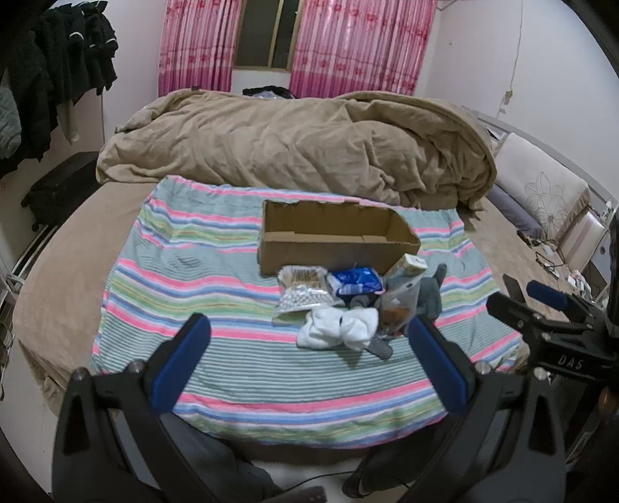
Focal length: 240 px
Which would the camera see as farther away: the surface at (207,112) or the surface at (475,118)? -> The surface at (207,112) is the more distant one.
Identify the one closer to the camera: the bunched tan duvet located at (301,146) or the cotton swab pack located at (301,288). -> It looks like the cotton swab pack is nearer.
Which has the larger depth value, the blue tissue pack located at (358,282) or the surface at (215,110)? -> It would be the surface at (215,110).
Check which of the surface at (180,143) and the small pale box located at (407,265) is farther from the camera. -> Looks like the surface at (180,143).
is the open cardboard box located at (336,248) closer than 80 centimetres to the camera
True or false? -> true
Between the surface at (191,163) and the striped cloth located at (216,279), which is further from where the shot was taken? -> The surface at (191,163) is further.
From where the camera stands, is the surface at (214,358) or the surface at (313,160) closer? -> the surface at (214,358)
